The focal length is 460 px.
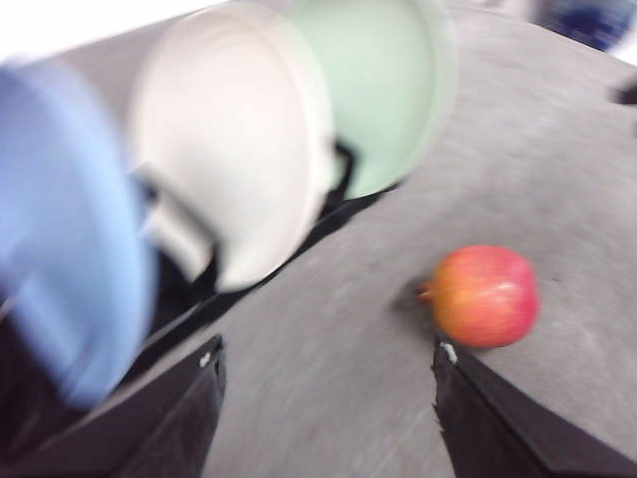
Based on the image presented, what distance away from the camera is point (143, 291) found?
0.240 m

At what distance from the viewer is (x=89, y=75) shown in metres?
0.592

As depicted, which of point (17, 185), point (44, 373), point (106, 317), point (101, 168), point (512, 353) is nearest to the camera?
point (101, 168)

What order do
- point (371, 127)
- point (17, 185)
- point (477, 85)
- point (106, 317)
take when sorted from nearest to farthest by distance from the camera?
point (106, 317) < point (17, 185) < point (371, 127) < point (477, 85)

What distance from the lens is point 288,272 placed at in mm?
408

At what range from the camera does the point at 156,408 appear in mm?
87

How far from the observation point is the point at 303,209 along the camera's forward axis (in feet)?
1.087

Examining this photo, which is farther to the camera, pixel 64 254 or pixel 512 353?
pixel 512 353

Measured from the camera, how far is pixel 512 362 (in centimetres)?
36.0

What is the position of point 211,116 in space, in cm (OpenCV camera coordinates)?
(-8.6, -10.0, 37.4)

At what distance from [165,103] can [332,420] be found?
0.286m

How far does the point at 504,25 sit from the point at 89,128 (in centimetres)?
79.4

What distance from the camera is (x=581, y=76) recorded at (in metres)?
0.690

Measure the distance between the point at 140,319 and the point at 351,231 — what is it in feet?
0.797

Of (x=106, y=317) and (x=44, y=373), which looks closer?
(x=106, y=317)

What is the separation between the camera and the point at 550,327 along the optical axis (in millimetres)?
384

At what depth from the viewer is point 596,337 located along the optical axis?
38.0 centimetres

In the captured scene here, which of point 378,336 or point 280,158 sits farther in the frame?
point 378,336

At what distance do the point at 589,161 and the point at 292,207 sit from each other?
1.332 feet

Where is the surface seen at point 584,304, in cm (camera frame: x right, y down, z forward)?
(23.6, 5.8, 40.3)

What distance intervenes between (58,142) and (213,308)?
16.3cm

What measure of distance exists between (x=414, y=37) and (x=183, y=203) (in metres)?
0.242

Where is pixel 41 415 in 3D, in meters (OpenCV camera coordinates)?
(-0.174, 0.111, 0.293)
